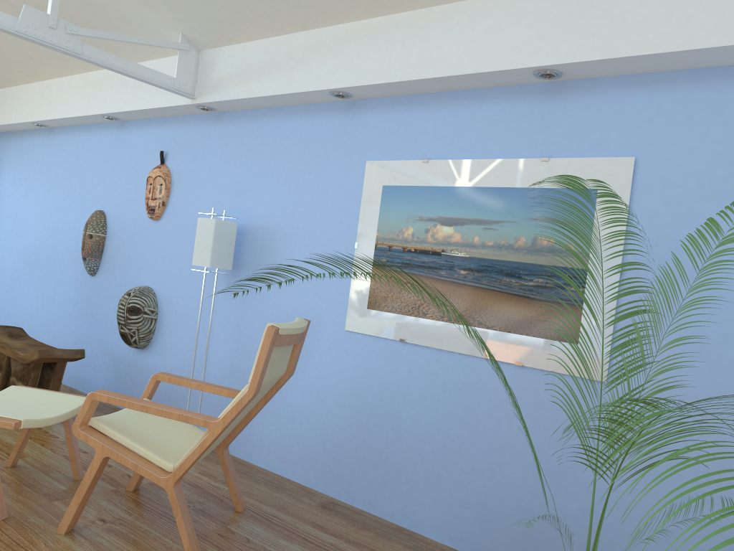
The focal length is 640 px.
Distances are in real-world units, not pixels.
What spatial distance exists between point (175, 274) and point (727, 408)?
3476mm

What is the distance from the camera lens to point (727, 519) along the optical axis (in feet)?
7.64

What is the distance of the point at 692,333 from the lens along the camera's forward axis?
96.3 inches

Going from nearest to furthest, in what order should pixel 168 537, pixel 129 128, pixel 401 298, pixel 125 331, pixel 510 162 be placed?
pixel 168 537
pixel 510 162
pixel 401 298
pixel 125 331
pixel 129 128

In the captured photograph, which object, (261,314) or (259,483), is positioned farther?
(261,314)

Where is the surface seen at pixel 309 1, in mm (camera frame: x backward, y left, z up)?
(-3352, 304, 1442)

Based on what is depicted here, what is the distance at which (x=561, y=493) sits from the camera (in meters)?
2.71

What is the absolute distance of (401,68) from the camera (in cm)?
315

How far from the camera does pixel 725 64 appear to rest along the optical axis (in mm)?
2436

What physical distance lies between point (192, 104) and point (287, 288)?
4.74 ft

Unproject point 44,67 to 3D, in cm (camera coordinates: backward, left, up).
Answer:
(-527, 267, 173)

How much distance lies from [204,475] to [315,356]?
0.90 metres

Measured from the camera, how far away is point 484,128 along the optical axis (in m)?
3.07

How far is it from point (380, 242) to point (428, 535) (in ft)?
4.88

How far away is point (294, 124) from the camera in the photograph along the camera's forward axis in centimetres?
388

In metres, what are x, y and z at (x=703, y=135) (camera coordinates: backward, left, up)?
(-2.48, -1.31, 0.54)

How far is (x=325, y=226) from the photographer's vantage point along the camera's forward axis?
144 inches

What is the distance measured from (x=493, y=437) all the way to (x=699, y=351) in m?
0.96

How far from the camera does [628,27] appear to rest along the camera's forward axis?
8.17 ft

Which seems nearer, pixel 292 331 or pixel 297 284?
pixel 292 331

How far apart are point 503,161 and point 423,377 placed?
111cm

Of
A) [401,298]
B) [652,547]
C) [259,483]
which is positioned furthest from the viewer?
[259,483]

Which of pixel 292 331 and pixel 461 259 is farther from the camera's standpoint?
pixel 461 259
